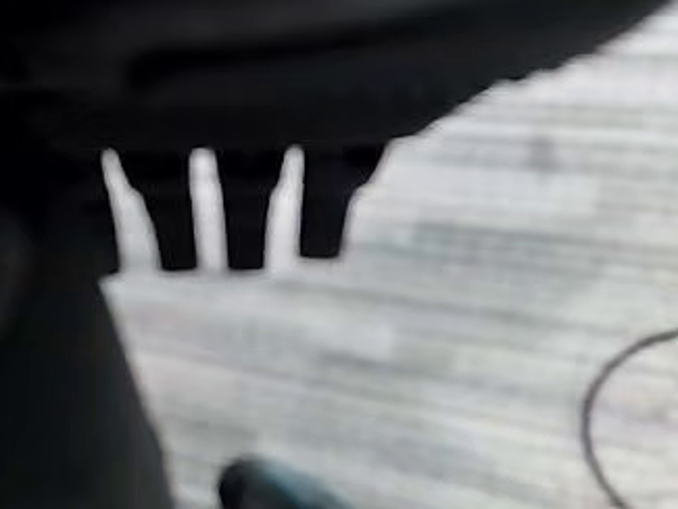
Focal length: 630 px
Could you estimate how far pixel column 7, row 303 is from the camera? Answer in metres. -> About 0.063 m.
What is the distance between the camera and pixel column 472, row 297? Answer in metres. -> About 0.515 m.
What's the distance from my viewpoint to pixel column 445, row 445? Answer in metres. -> About 0.492 m.
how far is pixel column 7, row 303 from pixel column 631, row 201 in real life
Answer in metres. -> About 0.523 m.
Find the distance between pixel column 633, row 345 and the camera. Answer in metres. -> About 0.494 m.
